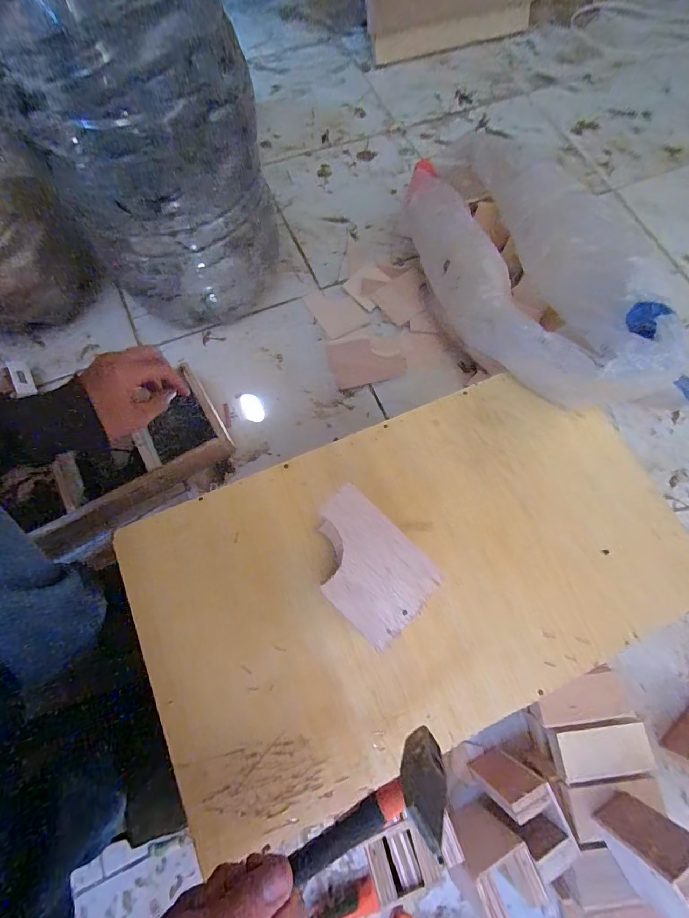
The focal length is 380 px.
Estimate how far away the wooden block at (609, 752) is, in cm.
37.7
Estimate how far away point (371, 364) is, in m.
0.579
